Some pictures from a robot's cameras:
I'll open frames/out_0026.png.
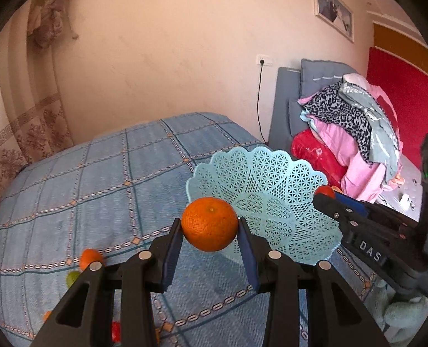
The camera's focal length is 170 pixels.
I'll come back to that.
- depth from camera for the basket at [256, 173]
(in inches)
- Approximately 11.5 in
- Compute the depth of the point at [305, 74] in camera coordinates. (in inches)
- Approximately 44.3 in
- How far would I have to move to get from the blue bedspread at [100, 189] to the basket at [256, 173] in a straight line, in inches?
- Approximately 11.7 in
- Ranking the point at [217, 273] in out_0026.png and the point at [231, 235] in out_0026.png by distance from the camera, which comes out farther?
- The point at [217, 273] in out_0026.png
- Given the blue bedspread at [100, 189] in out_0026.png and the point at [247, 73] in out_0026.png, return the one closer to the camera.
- The blue bedspread at [100, 189] in out_0026.png
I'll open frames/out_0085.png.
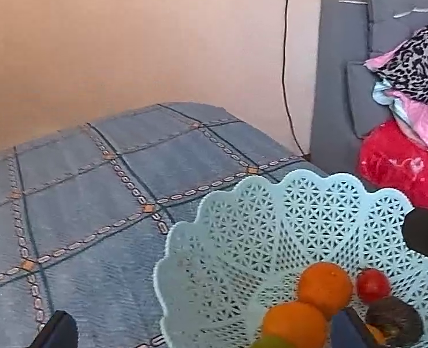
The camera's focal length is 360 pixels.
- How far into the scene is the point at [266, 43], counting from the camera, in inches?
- Approximately 53.6 in
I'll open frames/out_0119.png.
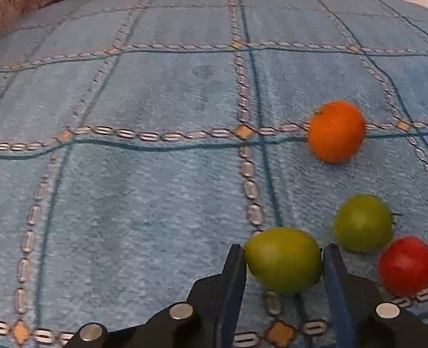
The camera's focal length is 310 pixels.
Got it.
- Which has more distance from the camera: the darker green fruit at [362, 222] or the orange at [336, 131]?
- The orange
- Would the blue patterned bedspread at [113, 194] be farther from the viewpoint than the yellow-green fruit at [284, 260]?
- Yes
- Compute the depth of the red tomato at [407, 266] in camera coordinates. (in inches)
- Approximately 4.4 in
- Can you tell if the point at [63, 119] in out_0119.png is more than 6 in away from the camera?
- Yes
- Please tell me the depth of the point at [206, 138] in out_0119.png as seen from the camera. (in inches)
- Approximately 7.9 in
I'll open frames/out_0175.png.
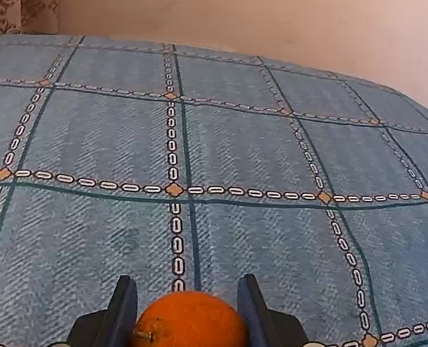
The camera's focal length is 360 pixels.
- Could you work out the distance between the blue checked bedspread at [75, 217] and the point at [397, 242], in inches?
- Approximately 9.9 in
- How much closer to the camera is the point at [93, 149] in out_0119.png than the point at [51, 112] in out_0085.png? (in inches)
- 34.9 in
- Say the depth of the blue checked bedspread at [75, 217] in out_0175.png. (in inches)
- Approximately 8.5 in
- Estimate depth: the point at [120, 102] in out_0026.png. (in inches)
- Approximately 36.7 in
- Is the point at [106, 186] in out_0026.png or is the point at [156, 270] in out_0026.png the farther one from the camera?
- The point at [106, 186] in out_0026.png
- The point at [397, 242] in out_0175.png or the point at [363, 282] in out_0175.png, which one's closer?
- The point at [363, 282] in out_0175.png
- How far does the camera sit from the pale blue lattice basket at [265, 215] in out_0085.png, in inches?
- Approximately 11.1 in
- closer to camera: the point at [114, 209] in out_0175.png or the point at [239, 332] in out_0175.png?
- The point at [239, 332] in out_0175.png
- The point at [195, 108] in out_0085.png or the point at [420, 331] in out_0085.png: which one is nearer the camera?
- The point at [420, 331] in out_0085.png
